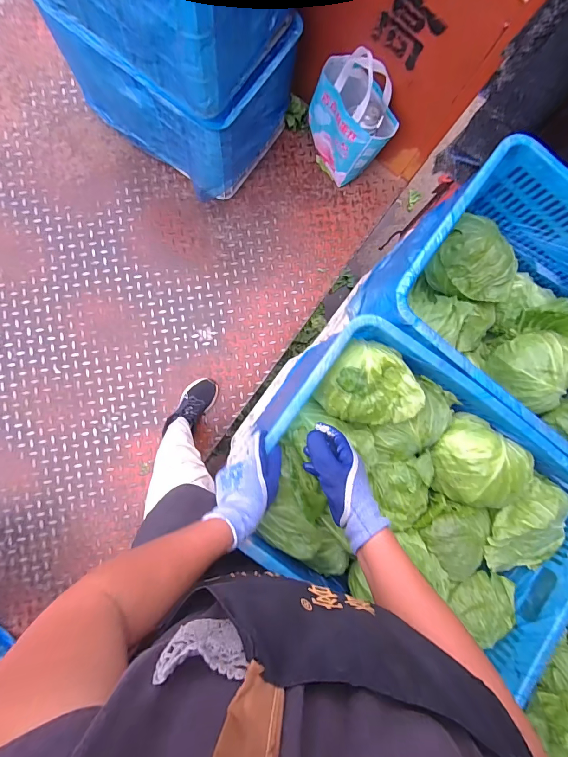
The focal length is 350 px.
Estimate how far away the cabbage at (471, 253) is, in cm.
81.2
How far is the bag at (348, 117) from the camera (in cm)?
113.6
